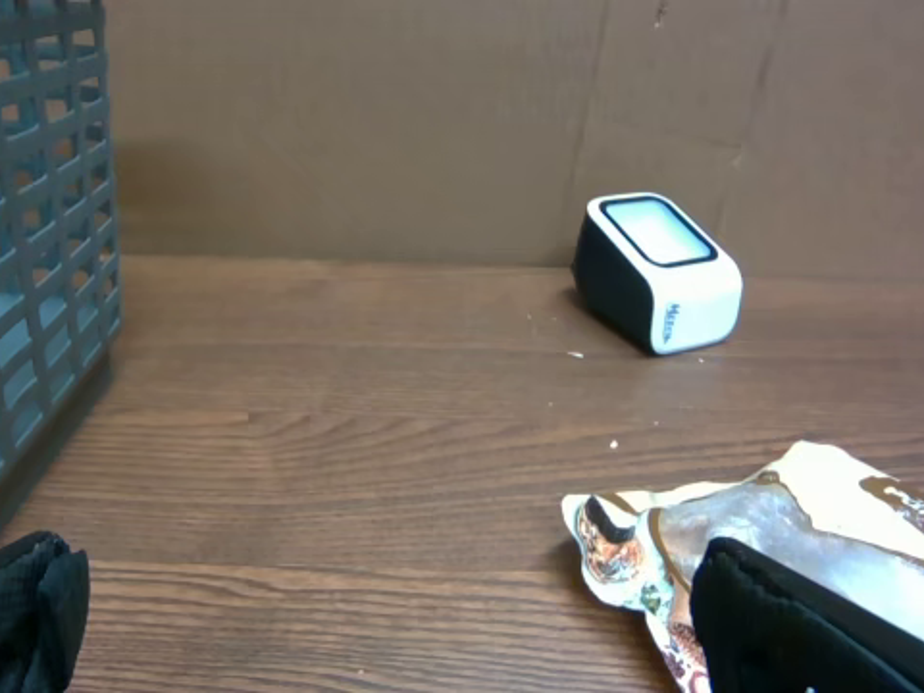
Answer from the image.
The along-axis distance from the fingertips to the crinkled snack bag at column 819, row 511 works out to 16 centimetres.
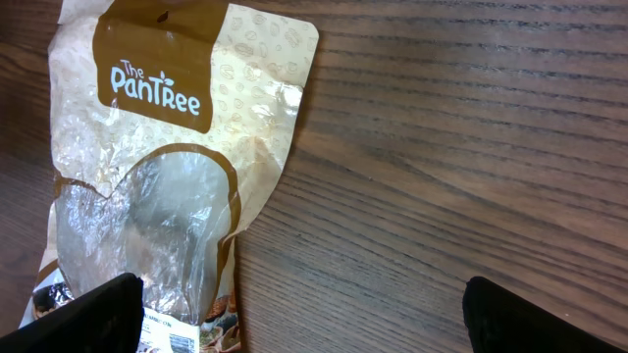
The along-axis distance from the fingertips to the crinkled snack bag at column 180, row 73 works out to 9 centimetres.
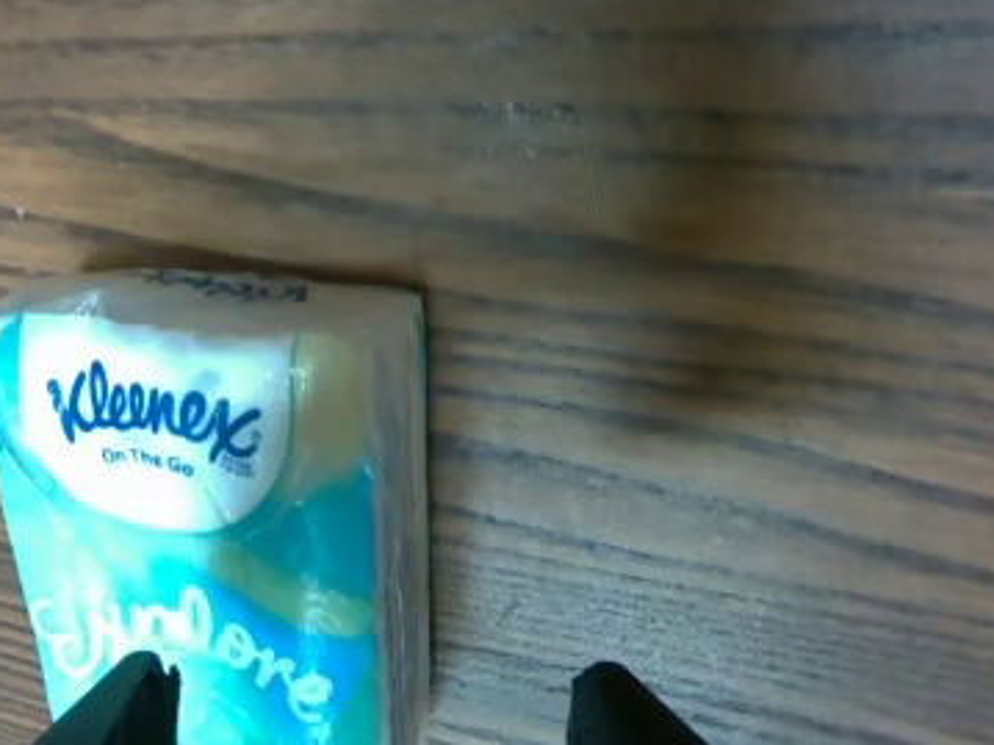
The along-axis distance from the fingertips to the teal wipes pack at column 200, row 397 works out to 2 centimetres.
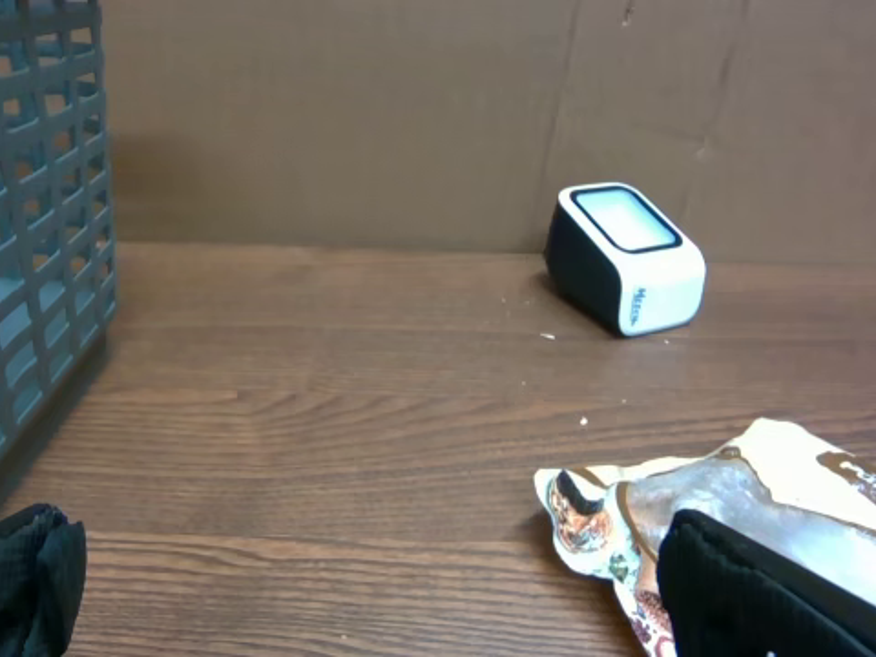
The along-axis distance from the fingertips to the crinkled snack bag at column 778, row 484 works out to 16 centimetres.
